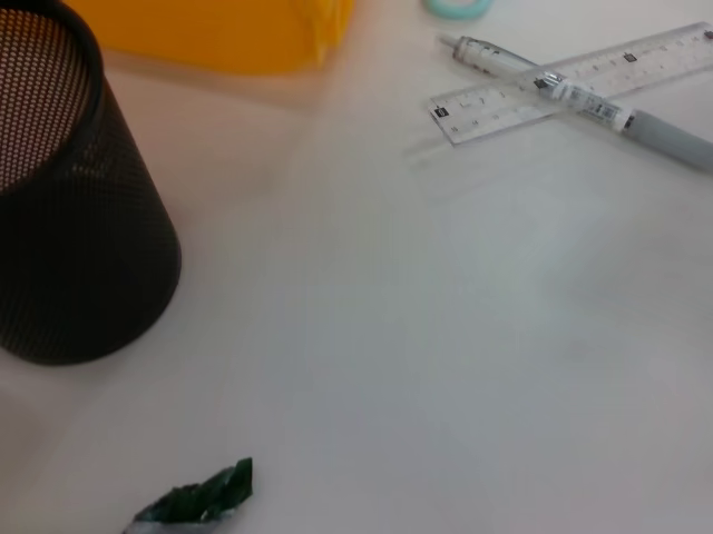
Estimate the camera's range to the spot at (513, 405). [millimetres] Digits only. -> 249
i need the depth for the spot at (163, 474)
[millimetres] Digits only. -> 236
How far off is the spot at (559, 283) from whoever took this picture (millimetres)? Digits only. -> 272
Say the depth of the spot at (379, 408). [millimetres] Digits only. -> 248
